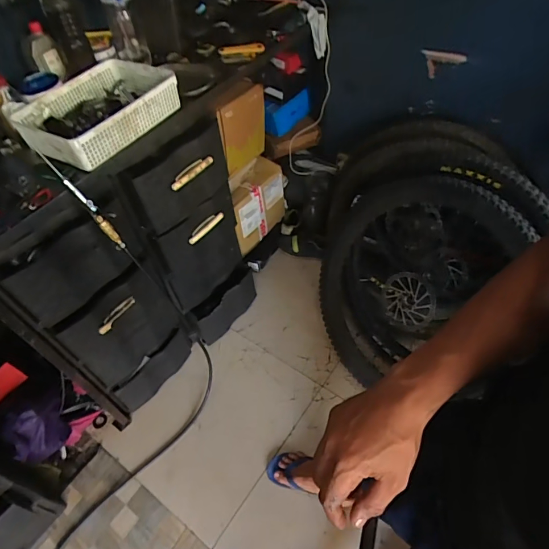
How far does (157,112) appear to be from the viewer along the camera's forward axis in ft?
3.155

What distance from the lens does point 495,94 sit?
4.319 ft

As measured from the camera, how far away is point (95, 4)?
1.027 meters

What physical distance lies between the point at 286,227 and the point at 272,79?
60.7 centimetres

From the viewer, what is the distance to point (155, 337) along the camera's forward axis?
4.255ft

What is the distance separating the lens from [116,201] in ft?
3.000

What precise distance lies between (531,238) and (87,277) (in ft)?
3.458

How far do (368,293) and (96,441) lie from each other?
1.097m

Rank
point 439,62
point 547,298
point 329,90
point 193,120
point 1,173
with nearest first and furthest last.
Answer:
point 547,298, point 1,173, point 193,120, point 439,62, point 329,90

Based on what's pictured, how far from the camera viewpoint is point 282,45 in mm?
1315

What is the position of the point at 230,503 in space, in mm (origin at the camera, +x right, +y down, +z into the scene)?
(-138, 711, 1236)

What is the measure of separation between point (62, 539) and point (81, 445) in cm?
27.1

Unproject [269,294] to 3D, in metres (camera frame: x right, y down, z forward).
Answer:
(-0.022, 0.085, 1.660)

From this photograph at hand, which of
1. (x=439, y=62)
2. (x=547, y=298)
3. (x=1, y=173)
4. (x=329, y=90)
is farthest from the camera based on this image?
(x=329, y=90)

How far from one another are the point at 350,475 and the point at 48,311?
792 mm

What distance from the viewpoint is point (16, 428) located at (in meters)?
1.080

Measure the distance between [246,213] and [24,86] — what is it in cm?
74.0

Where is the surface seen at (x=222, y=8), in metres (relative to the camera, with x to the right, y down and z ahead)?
(-0.163, -0.838, 1.270)

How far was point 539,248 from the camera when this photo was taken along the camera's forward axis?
40.3 cm

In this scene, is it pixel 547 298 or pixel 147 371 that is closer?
pixel 547 298

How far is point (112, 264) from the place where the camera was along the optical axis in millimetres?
960

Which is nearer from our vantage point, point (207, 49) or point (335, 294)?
point (207, 49)

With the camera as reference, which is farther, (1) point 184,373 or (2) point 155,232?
(1) point 184,373
